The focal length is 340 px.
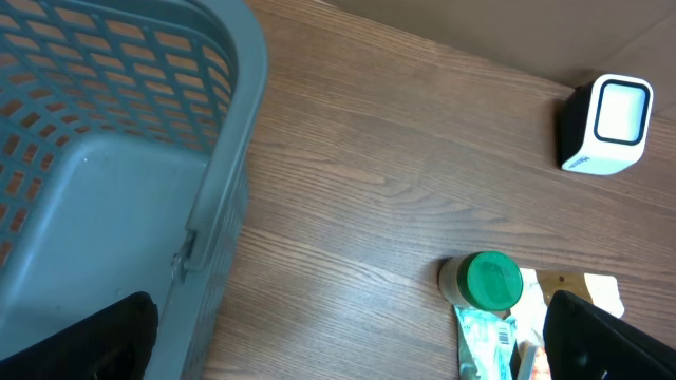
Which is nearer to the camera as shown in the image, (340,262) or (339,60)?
(340,262)

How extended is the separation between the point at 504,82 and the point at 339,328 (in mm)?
453

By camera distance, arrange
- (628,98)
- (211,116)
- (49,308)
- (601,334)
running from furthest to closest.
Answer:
(628,98) → (49,308) → (211,116) → (601,334)

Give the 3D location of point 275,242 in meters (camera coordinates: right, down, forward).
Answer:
(-0.083, 0.067, 0.446)

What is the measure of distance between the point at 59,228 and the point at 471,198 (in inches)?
20.69

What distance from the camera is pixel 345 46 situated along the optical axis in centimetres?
53.7

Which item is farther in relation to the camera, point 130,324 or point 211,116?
point 211,116

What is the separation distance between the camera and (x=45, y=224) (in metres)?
0.394

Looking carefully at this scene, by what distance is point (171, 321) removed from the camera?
0.541 ft

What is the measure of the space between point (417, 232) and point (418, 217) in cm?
2.1

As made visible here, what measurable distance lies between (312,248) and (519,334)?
11.26 inches

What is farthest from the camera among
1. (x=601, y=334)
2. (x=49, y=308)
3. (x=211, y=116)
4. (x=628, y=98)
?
(x=628, y=98)

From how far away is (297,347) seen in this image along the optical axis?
0.416 metres

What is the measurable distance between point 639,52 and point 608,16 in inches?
3.24

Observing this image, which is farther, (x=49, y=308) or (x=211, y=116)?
(x=49, y=308)

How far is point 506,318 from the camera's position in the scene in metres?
0.449

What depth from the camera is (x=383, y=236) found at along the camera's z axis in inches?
18.23

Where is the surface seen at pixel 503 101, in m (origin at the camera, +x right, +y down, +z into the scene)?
(0.260, -0.141, 0.540)

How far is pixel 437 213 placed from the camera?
479mm

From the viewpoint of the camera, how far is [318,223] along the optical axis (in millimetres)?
459

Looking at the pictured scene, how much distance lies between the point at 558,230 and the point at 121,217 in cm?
58.3

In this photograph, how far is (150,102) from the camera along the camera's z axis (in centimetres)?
32.6

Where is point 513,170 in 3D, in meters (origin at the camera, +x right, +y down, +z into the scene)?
(0.261, -0.030, 0.509)
